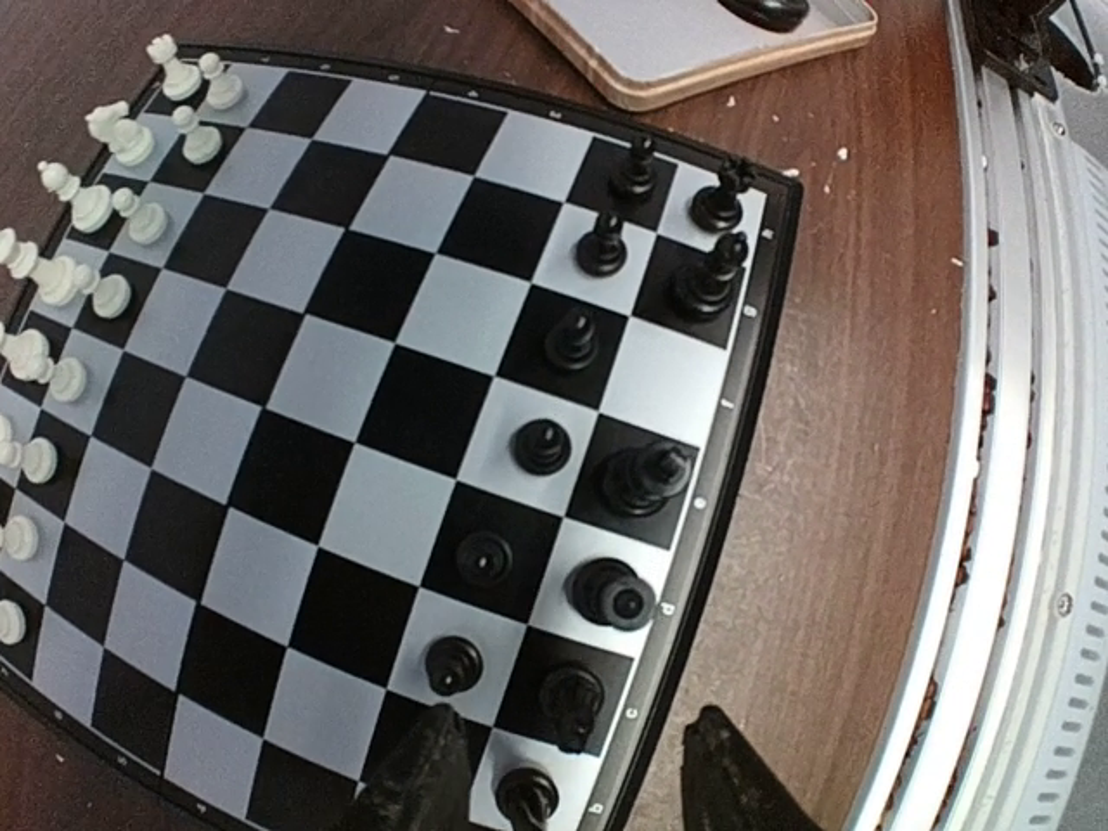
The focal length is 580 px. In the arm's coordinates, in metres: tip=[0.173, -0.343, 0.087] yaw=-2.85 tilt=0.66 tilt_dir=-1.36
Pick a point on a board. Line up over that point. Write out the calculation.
Board: pixel (317, 376)
Where the gripper would land: (562, 678)
Offset right in the image ≈ -0.073 m
Offset up in the image ≈ 0.083 m
Image right, in the arm's axes = (cos(yaw), sin(yaw)) = (cos(-2.85), sin(-2.85)) = (-0.958, -0.287)
Image up, in the arm's axes = (-sin(yaw), cos(yaw)) = (0.287, -0.958)
Move = offset right × image right + offset up × image up = -0.073 × (-0.958, -0.287) + 0.083 × (0.287, -0.958) = (0.094, -0.059) m
Target = tip + move = (0.173, -0.343) + (0.094, -0.059) = (0.267, -0.402) m
Length of the move = √(0.094² + (-0.059)²) = 0.111 m
Lined up before the move (within 0.02 m)? 0.111 ≥ 0.02, so no
